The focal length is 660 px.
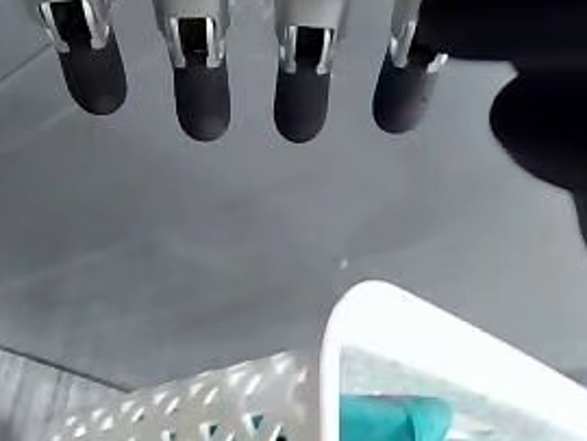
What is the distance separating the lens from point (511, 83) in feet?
0.241

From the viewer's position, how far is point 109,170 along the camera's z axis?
0.369m

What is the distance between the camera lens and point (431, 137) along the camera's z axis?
0.310m

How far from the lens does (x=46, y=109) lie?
324mm

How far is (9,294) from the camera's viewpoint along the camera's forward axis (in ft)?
1.768

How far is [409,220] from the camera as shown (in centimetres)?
38.4

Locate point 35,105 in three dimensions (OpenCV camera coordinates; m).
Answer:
(-0.124, -0.056, 0.323)

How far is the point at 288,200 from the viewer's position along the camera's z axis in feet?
1.252

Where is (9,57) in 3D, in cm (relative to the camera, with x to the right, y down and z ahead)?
(-12.3, -7.1, 29.2)

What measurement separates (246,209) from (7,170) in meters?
0.135

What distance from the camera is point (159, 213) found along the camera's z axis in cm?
40.8

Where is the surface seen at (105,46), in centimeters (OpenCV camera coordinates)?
(-4.0, -3.7, 14.3)

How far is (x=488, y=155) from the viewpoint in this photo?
1.054ft
